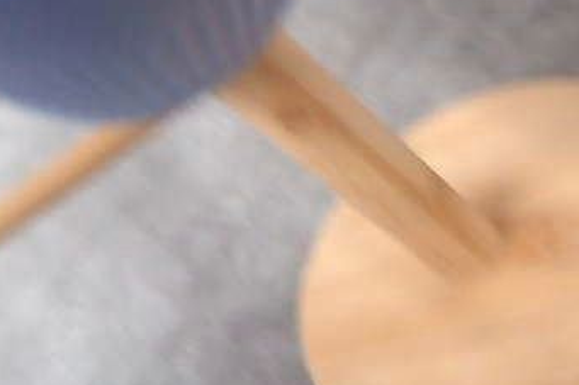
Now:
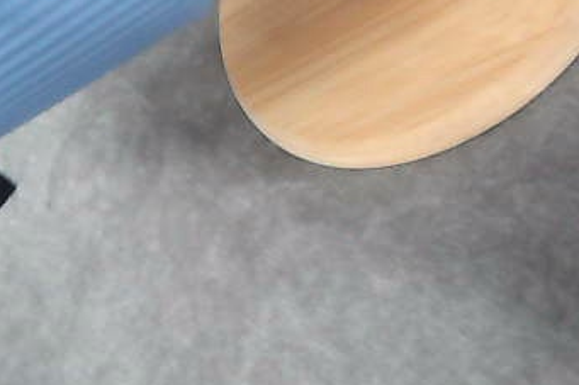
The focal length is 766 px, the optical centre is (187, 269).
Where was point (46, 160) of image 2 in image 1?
[134, 371]
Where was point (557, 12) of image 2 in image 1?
out of view
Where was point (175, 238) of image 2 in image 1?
out of view
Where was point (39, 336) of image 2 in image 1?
out of view
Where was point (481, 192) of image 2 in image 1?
out of view
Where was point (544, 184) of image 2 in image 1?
out of view
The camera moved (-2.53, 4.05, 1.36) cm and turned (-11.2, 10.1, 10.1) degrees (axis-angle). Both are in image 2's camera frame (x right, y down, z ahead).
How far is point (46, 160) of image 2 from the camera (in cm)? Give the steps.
In image 1: (134, 371)
Lens distortion: small
Corrected for the turn = (134, 371) rotated by (11.2, -10.1, -10.1) degrees = (2, 242)
Disparity in y = 242 − 160 = 82 px
Pixels from centre = 242 − 269 = -27 px
Depth = (focal length × move down − pixels from centre × move ahead) / disparity = (766 × 4.05 − (-27) × 1.36) / 82 = (3102.3 − (-36.72)) / 82 = 3139.02 / 82 = 38.3 cm
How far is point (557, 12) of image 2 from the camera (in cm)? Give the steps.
In image 1: out of view, so can't triangulate
Depth by eye ≈ 22.3 cm
